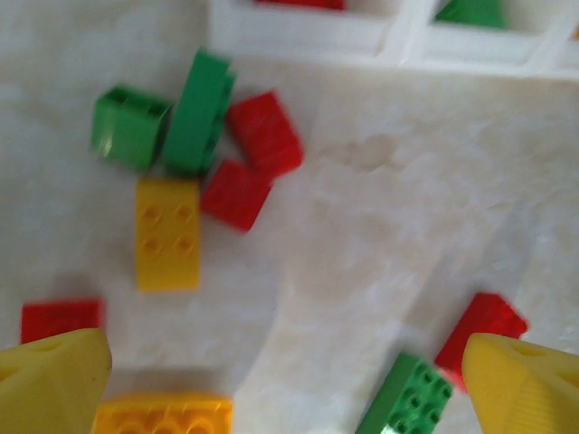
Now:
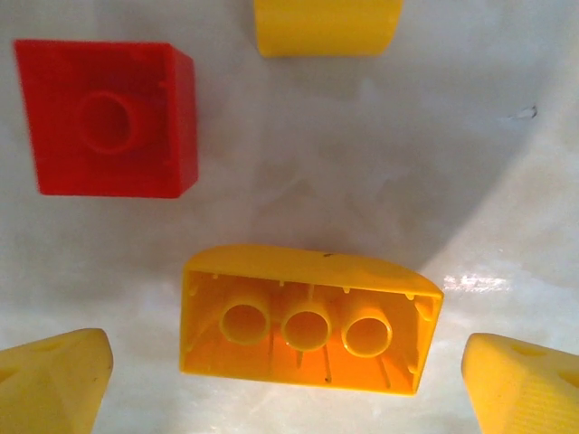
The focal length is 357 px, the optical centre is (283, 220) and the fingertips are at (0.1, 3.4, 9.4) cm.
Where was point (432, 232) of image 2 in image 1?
[237, 373]
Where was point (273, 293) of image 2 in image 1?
[146, 420]
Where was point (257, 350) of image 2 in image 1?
out of view
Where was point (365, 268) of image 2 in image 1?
[194, 397]
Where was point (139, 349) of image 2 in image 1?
out of view
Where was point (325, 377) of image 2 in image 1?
out of view
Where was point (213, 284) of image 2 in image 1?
[111, 420]
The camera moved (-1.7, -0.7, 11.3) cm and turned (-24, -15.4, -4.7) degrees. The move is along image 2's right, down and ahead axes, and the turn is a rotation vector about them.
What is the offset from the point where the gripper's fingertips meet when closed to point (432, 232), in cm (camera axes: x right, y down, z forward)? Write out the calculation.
Same point in image 1: (237, 373)
Lens distortion: small
Without the rotation = (237, 373) rotated by (24, 15.4, 4.7) degrees = (329, 214)
Parallax in x = 329 - 432 = -103 px
Pixels from centre = 329 - 283 = 46 px
Depth = (focal length · move right - pixels from centre · move ahead) / parallax = (357 · (-1.7) - 46 · 11.3) / (-103) = (-606.9 - 519.8) / (-103) = -1126.7 / (-103) = 10.9 cm
Right of the camera = (x - centre x) · depth / focal length = (432 - 283) · 10.9 / 357 = 4.5 cm
Down from the camera = (y - centre y) · depth / focal length = (232 - 220) · 10.9 / 357 = 0.4 cm
Offset = (right, down, depth) - fingertips = (4.5, 0.4, 10.9) - (0.1, 3.4, 9.4) = (4.4, -3.0, 1.5) cm
Would closing now pinch that exact spot? no
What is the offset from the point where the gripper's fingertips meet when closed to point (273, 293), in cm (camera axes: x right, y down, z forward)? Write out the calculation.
Same point in image 1: (146, 420)
Lens distortion: too large to triangulate
Depth by eye ≈ 9.8 cm
Right of the camera = (x - centre x) · depth / focal length = (273 - 283) · 9.8 / 357 = -0.3 cm
Down from the camera = (y - centre y) · depth / focal length = (293 - 220) · 9.8 / 357 = 2.0 cm
Offset = (right, down, depth) - fingertips = (-0.3, 2.0, 9.8) - (0.1, 3.4, 9.4) = (-0.4, -1.4, 0.4) cm
Would closing now pinch that exact spot? maybe
